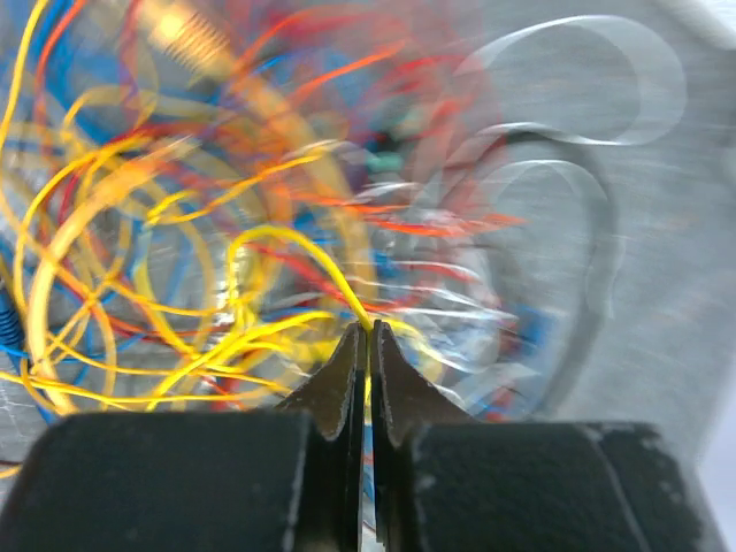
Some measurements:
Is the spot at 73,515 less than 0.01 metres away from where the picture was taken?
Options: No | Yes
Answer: No
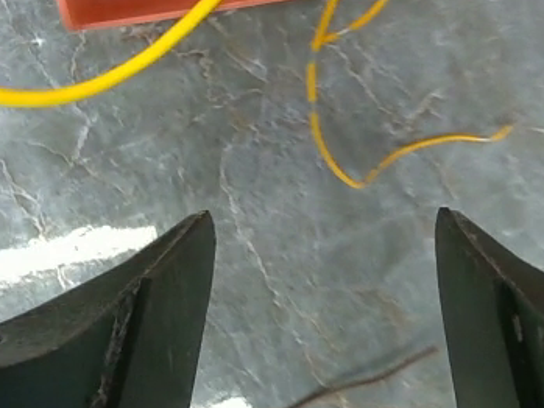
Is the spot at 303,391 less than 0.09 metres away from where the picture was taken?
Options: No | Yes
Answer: No
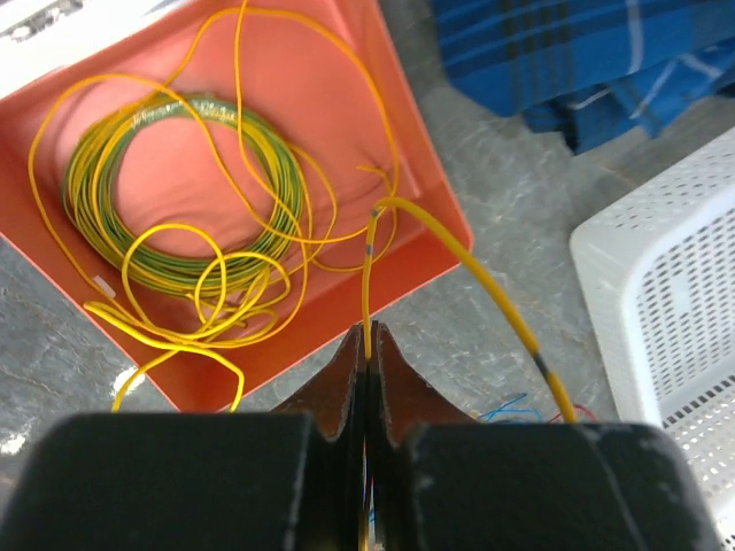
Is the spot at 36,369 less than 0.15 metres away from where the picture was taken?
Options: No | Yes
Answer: No
